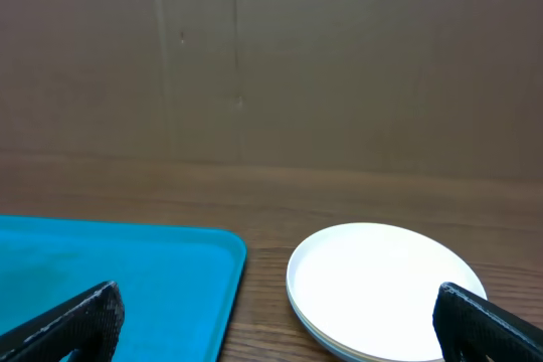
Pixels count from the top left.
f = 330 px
In the photo, the tray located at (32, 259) is found to the left of the gripper.
In the photo, the white plate located at (370, 269) is found to the right of the gripper.
For the fingertips to be even with the white plate located at (370, 269), the arm must advance 0.22 m.
Along the gripper's pointing direction, the tray lies ahead of the fingertips by 0.23 m.
